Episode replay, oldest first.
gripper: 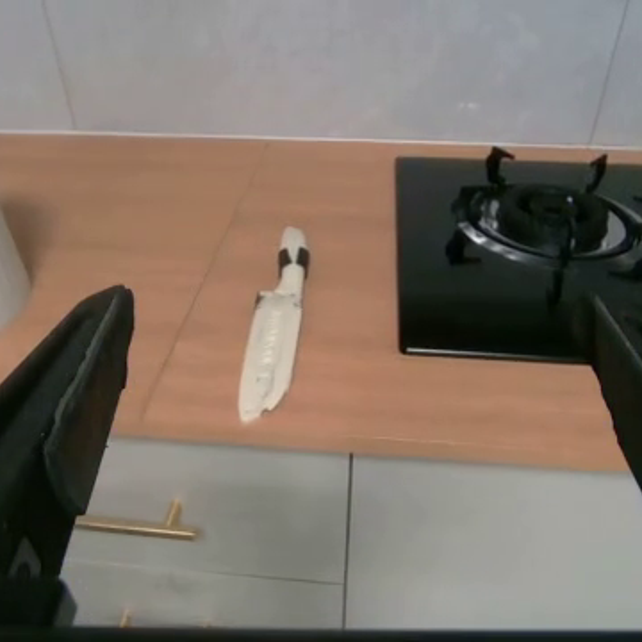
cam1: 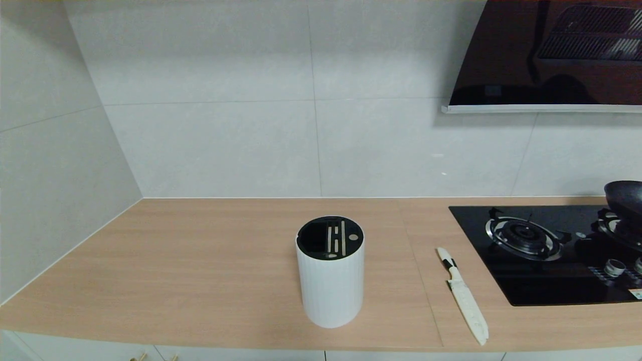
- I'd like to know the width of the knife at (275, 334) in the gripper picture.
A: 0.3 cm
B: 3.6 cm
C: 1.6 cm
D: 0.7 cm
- B
